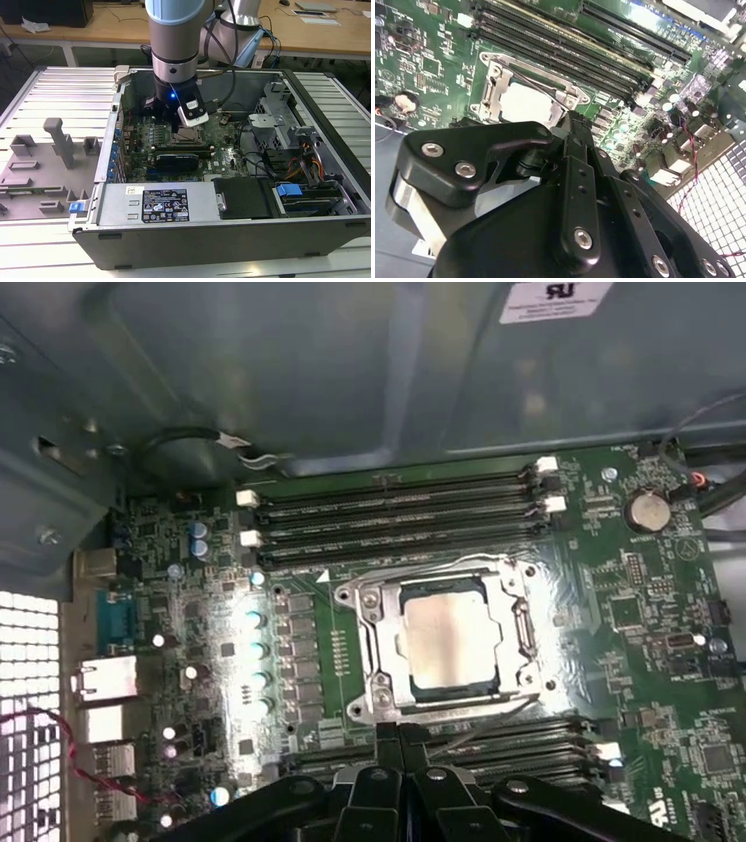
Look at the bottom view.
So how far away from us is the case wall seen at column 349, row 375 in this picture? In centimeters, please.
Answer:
16.5 cm.
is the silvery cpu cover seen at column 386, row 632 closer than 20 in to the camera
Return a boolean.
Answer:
True
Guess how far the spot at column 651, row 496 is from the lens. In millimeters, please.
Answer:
235 mm.
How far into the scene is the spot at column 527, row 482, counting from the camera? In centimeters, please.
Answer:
23.5 cm.
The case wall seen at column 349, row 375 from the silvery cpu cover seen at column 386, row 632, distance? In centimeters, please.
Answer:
11.5 cm.
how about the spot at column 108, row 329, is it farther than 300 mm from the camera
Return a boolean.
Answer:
False
